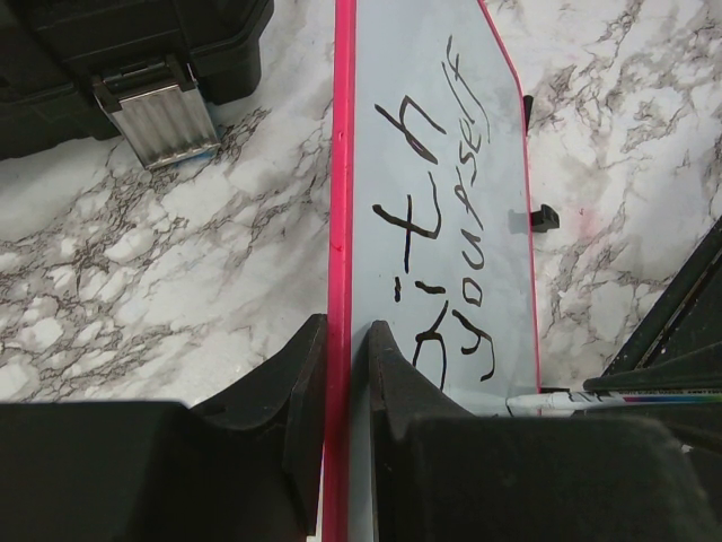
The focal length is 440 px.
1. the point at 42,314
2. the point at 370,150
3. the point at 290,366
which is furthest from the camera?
the point at 42,314

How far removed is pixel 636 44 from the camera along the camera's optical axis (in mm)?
456

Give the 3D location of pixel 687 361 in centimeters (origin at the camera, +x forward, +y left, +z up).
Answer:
(20.4, -15.1, -4.0)

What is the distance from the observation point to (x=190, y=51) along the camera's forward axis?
0.280 meters

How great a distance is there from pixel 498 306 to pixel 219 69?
246mm

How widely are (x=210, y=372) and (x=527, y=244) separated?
0.276 metres

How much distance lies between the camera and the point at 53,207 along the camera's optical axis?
0.353m

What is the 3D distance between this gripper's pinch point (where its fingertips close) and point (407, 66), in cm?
12.2

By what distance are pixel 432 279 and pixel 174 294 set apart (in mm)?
241

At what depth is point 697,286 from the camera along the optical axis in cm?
41.5

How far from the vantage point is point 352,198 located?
145 millimetres

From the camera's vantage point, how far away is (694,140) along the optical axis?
44.3cm

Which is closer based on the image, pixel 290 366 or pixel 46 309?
pixel 290 366

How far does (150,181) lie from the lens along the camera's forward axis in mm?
366

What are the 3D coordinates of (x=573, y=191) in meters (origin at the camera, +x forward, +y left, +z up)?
(0.415, -0.198, 0.080)

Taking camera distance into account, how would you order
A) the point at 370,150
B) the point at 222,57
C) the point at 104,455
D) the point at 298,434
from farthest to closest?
the point at 222,57 > the point at 370,150 > the point at 298,434 > the point at 104,455

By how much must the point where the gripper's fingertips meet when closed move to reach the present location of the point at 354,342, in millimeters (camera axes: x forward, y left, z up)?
(-14, -4, -1)

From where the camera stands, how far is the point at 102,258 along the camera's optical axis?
35.1 cm

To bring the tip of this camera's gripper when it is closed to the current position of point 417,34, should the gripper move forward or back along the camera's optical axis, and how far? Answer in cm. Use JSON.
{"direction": "forward", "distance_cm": 5.8}

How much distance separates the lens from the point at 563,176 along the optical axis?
0.417 m

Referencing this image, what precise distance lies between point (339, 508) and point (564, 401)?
0.182m

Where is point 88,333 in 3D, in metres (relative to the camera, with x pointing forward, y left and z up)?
(0.339, 0.213, -0.044)

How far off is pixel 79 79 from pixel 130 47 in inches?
1.48

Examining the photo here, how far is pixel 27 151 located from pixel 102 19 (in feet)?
0.563

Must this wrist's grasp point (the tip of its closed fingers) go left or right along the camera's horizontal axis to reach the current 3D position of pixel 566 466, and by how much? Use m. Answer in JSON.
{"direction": "right", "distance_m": 0.021}

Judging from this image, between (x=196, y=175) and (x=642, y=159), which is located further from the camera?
(x=642, y=159)

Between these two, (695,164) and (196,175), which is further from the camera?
(695,164)
